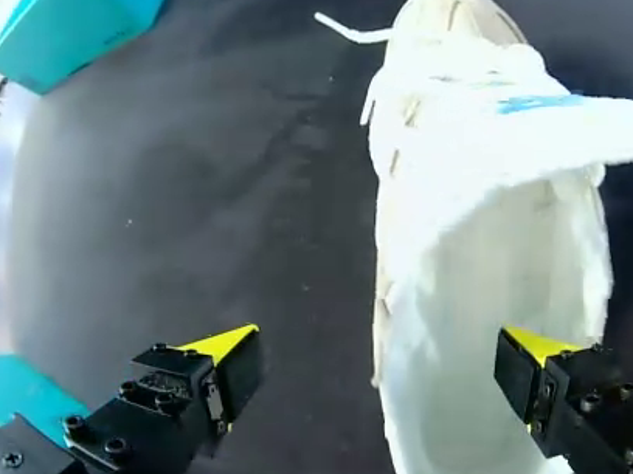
- pixel x=126, y=95 depth (from camera): 11 inches
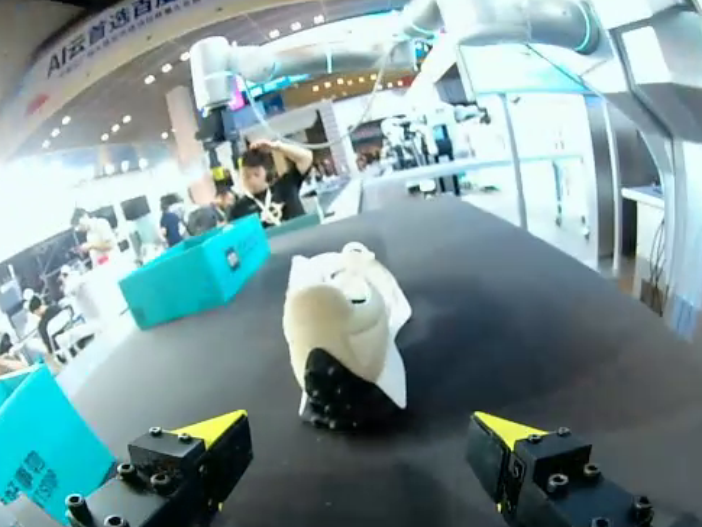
- pixel x=346, y=322 depth (from camera): 8 inches
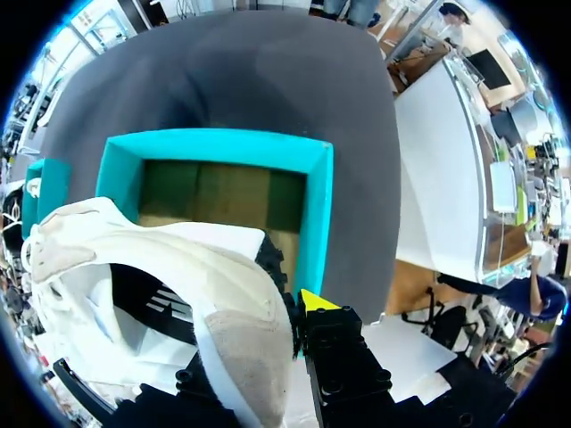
- pixel x=325, y=113 depth (from camera): 15 inches
